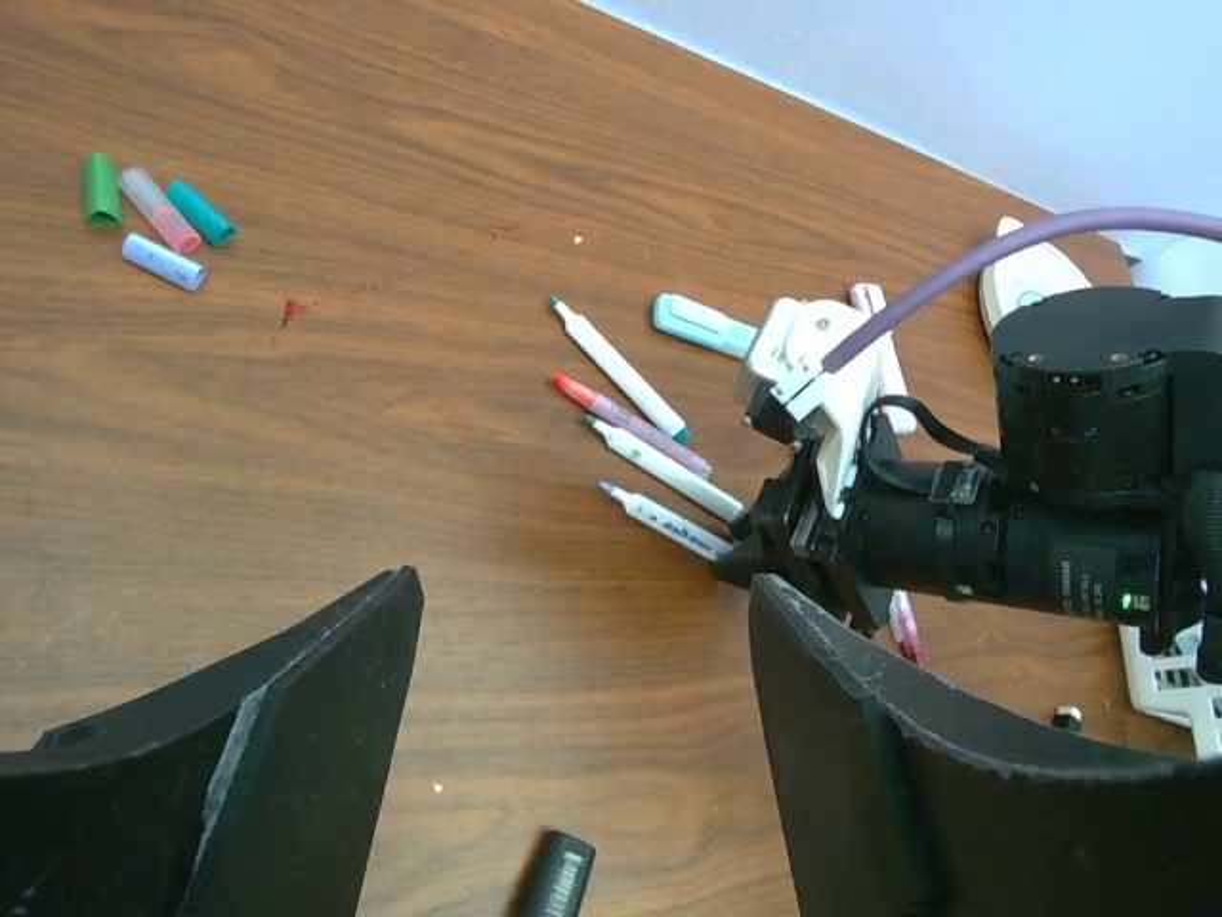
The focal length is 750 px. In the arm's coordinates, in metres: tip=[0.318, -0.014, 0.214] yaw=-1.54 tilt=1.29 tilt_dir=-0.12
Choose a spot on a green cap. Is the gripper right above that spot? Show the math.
Green cap: pixel (104, 209)
Where the gripper would land: (381, 693)
Gap right in the picture ~ -0.142 m
Gap up in the picture ~ 0.187 m
Picture right, in the arm's axes = (cos(yaw), sin(yaw)) = (cos(-1.54), sin(-1.54)) = (0.031, -1.000)
Picture up, in the arm's axes = (-sin(yaw), cos(yaw)) = (1.000, 0.031)
Move = gap right * picture right + gap up * picture up = -0.142 * (0.031, -1.000) + 0.187 * (1.000, 0.031) = (0.183, 0.148) m
New position = tip + move = (0.318, -0.014) + (0.183, 0.148) = (0.501, 0.134) m
Distance to move = sqrt(0.183**2 + 0.148**2) = 0.235 m
Lined up (within 0.02 m)? 0.235 >= 0.02, so no
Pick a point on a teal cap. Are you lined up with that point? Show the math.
Teal cap: pixel (201, 214)
Where the gripper would land: (381, 693)
Gap right in the picture ~ -0.108 m
Gap up in the picture ~ 0.199 m
Picture right, in the arm's axes = (cos(yaw), sin(yaw)) = (cos(-1.54), sin(-1.54)) = (0.031, -1.000)
Picture up, in the arm's axes = (-sin(yaw), cos(yaw)) = (1.000, 0.031)
Move = gap right * picture right + gap up * picture up = -0.108 * (0.031, -1.000) + 0.199 * (1.000, 0.031) = (0.196, 0.114) m
New position = tip + move = (0.318, -0.014) + (0.196, 0.114) = (0.514, 0.100) m
Distance to move = sqrt(0.196**2 + 0.114**2) = 0.227 m
Lined up (within 0.02 m)? 0.227 >= 0.02, so no
